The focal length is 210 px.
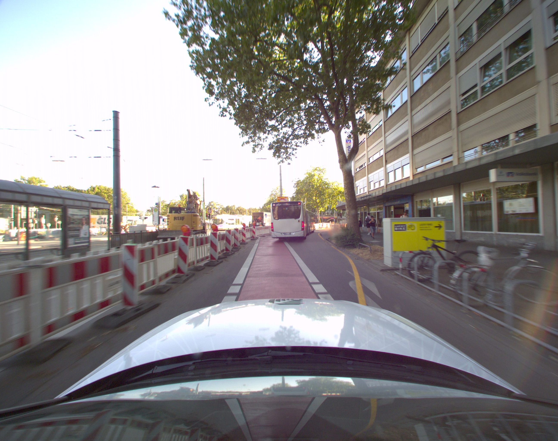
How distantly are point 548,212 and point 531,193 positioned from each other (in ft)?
4.31

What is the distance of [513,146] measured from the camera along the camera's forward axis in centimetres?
651

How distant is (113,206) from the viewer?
41.0ft

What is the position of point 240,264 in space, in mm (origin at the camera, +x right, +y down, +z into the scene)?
(-1581, 1636, 7723)

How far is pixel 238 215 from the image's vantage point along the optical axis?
46.7 metres

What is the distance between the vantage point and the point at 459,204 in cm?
1116

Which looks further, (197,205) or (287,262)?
(197,205)

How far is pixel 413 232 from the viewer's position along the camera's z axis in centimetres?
651

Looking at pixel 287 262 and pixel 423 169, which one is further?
pixel 423 169

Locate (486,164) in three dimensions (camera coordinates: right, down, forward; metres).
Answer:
(7.46, -1.98, 7.65)

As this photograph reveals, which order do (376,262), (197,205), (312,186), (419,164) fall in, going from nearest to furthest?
(376,262), (419,164), (197,205), (312,186)

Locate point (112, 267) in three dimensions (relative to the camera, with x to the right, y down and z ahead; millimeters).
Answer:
(-2893, 813, 3543)

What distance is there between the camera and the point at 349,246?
11.0 m

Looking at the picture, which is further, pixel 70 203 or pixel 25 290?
pixel 70 203

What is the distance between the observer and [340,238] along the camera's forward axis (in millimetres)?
11776

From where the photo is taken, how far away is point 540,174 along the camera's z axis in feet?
25.1

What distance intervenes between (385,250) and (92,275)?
722 cm

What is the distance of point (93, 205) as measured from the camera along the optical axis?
10.4 metres

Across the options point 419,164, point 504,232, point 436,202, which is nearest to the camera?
point 504,232

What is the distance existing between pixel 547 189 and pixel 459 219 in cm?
380

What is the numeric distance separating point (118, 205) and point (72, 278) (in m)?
12.1

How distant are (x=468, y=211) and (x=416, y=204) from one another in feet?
12.2

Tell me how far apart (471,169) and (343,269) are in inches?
272
